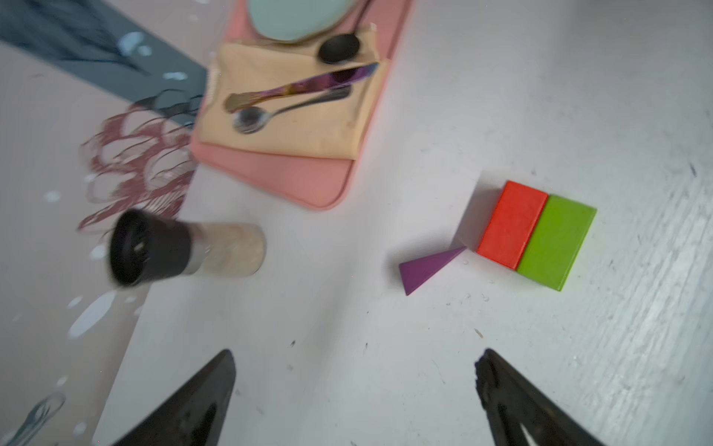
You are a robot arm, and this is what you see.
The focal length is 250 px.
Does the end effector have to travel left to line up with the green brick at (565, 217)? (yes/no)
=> no
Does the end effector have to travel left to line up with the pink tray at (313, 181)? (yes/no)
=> yes
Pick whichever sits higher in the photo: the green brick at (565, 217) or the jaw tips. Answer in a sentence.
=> The green brick at (565, 217) is higher in the photo.
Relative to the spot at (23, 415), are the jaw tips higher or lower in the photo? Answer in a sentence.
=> The jaw tips are higher in the photo.
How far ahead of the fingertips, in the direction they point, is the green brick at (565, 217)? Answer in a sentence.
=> Along where the gripper points, the separation between its tips and the green brick at (565, 217) is 10.1 centimeters.
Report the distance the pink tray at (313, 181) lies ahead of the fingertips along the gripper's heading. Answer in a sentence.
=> Along the gripper's pointing direction, the pink tray at (313, 181) lies ahead of the fingertips by 22.0 centimeters.
